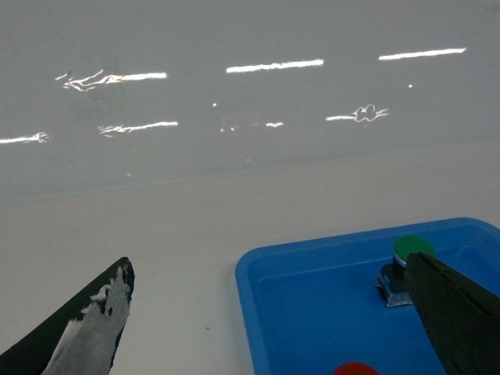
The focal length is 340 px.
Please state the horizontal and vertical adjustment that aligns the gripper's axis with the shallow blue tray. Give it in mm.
right 67, down 211
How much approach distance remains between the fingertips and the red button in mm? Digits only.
61
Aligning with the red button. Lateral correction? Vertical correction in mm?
right 63, down 151
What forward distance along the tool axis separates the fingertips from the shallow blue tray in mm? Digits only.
155
